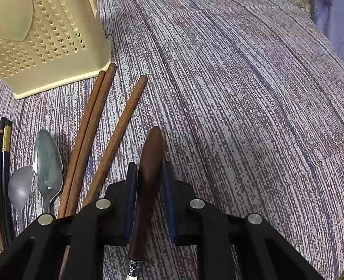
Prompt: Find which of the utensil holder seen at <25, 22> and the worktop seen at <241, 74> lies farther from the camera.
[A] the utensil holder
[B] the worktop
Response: [B]

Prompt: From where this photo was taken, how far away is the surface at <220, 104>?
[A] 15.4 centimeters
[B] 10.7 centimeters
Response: [A]

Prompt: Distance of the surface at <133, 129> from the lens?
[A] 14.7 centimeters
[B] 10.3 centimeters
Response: [A]

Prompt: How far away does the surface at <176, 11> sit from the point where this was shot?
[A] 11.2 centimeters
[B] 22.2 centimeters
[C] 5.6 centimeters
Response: [B]

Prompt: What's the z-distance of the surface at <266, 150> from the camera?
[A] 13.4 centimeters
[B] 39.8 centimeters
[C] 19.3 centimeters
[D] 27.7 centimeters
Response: [A]

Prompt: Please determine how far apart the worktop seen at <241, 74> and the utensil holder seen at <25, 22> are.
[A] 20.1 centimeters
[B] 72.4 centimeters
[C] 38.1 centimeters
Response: [A]

